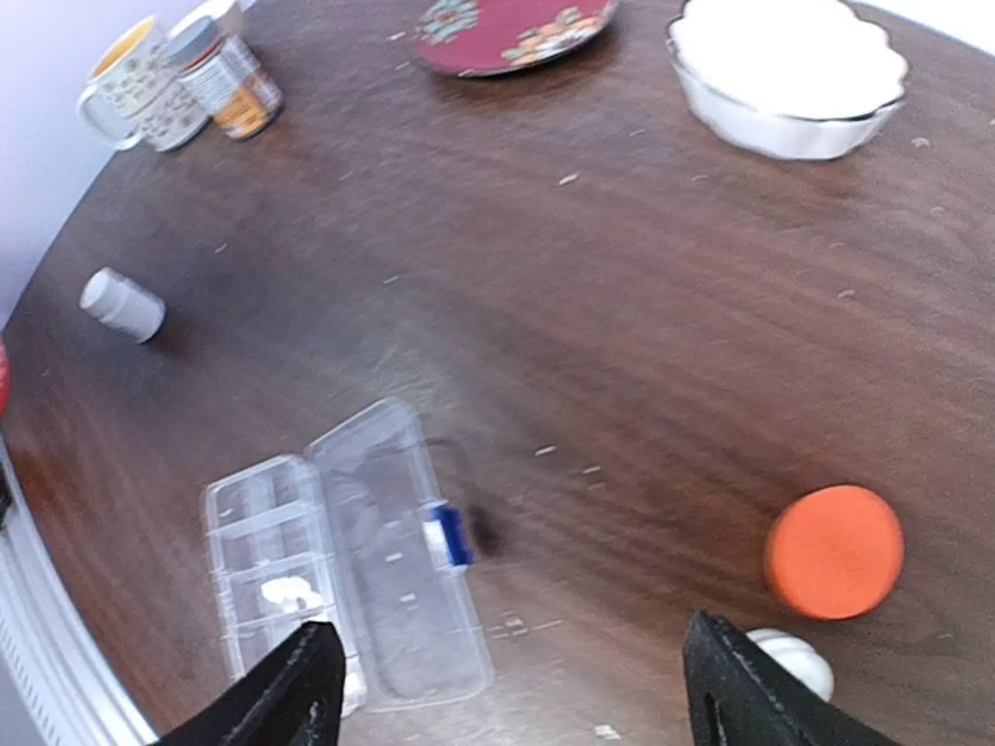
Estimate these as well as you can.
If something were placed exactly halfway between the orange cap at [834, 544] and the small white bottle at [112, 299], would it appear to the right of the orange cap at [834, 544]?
No
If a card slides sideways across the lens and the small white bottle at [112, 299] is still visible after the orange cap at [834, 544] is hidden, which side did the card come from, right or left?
Right
